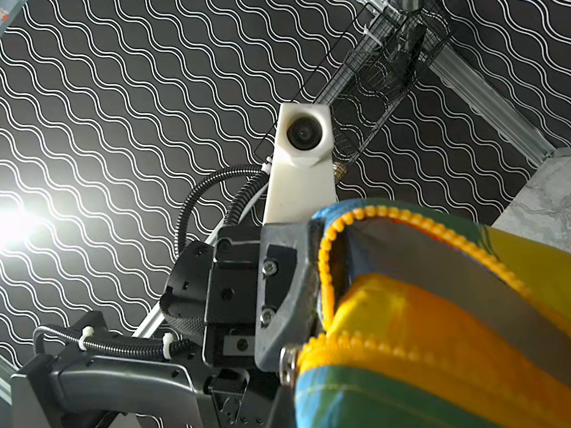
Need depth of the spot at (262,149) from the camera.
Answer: 27.6 inches
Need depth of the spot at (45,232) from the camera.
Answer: 28.5 inches
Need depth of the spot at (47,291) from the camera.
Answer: 29.0 inches
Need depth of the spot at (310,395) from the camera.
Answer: 3.1 inches
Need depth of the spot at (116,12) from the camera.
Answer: 26.7 inches
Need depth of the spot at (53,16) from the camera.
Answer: 26.8 inches
